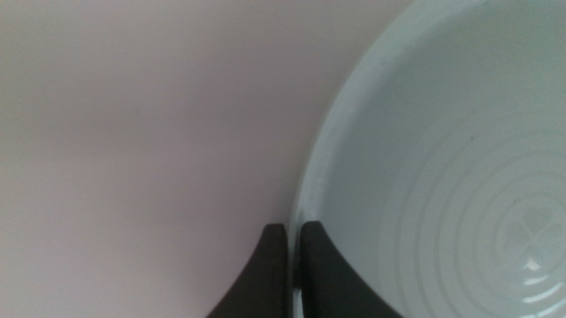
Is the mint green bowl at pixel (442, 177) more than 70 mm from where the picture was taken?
yes

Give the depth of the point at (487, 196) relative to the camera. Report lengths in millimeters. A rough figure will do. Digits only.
133

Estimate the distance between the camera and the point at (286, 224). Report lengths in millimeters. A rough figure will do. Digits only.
122

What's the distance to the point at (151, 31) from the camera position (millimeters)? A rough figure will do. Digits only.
108

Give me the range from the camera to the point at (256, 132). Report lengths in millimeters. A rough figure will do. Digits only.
115

